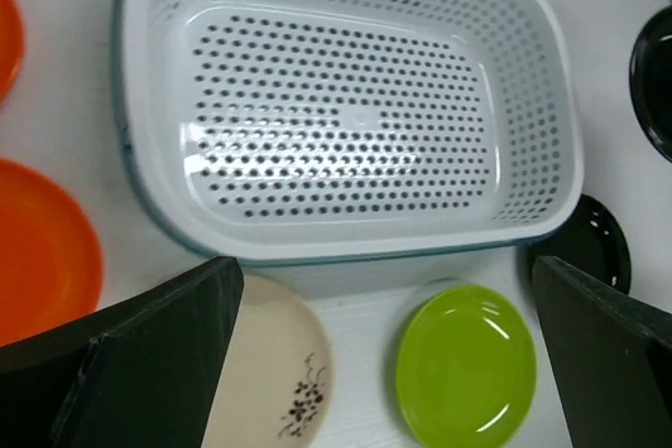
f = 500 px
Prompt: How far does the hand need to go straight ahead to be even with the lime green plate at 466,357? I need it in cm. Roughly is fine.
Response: Roughly 10cm.

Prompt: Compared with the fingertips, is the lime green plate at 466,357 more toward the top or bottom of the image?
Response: The lime green plate at 466,357 is nearer the bottom of the image than the fingertips.

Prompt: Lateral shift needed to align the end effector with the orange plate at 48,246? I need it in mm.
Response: Something like 225mm left.

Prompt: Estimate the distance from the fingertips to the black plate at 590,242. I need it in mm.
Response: It's 446mm.

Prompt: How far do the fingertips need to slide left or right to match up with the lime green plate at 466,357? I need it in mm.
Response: Close to 64mm right.

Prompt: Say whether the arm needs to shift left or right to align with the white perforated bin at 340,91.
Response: Left for the white perforated bin at 340,91.

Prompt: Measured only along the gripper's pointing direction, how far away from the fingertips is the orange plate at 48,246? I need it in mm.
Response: Looks like 103mm.

